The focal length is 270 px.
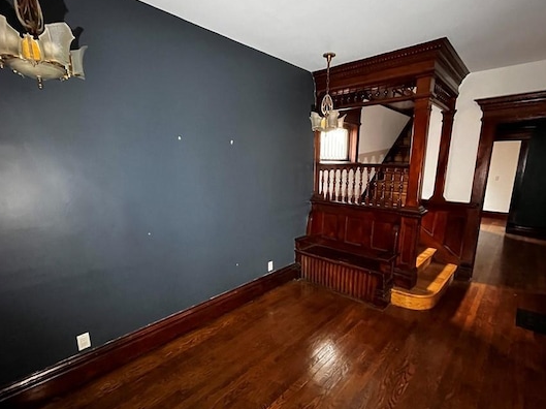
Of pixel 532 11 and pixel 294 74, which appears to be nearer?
pixel 532 11

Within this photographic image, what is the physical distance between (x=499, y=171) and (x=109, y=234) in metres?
8.98

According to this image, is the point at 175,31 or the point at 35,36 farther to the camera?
the point at 175,31

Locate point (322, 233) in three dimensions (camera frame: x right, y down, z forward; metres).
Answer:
(0.69, 0.42, 3.71)

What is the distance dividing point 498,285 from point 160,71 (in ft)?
14.7

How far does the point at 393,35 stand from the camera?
2386 millimetres

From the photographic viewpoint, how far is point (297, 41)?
2.56 meters

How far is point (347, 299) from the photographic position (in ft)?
9.94

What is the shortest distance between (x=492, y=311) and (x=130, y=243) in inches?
141

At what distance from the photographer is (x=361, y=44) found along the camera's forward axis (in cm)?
259

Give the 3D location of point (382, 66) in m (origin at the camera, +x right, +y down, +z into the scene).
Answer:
(1.15, -1.43, 2.86)

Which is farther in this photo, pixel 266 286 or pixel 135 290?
pixel 266 286

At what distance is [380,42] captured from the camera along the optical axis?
2533mm

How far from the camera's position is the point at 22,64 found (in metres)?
1.32

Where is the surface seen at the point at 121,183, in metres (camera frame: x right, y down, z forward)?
(-1.08, -0.15, 1.95)

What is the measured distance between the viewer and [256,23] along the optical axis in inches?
87.6

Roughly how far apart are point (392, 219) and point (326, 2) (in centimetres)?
214

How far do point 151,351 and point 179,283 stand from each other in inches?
22.1

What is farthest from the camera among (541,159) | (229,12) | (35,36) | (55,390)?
(541,159)

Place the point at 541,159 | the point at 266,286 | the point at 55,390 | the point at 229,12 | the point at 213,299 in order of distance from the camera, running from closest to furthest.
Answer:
the point at 55,390 → the point at 229,12 → the point at 213,299 → the point at 266,286 → the point at 541,159

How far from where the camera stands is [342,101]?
11.2 feet

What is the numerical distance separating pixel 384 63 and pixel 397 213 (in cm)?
157

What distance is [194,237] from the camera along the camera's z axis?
243 centimetres
